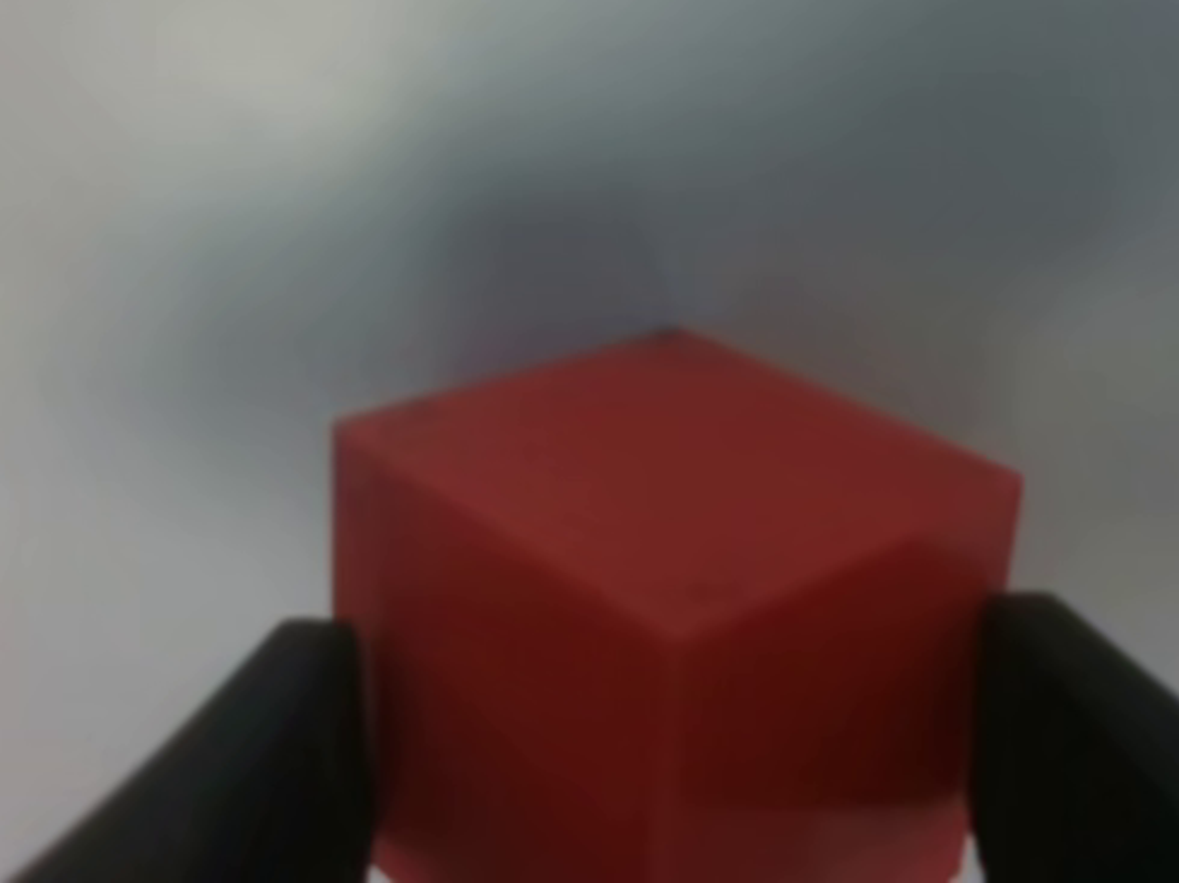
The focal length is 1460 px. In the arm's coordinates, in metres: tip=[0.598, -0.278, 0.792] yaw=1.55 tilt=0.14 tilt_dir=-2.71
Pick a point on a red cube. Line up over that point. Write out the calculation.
Red cube: pixel (650, 549)
Spot straight below the gripper: (637, 672)
Gap right in the image ≈ 0.001 m
Gap up in the image ≈ 0.015 m
Image right, in the arm's axes = (cos(yaw), sin(yaw)) = (cos(1.55), sin(1.55)) = (0.021, 1.000)
Image up, in the arm's axes = (-sin(yaw), cos(yaw)) = (-1.000, 0.021)
Move = gap right × image right + gap up × image up = 0.001 × (0.021, 1.000) + 0.015 × (-1.000, 0.021) = (-0.015, 0.001) m
Goal = tip + move = (0.598, -0.278) + (-0.015, 0.001) = (0.583, -0.277) m
Distance to move = √((-0.015)² + 0.001²) = 0.015 m
Lined up before moving (within 0.02 m)? 0.015 < 0.02, so yes
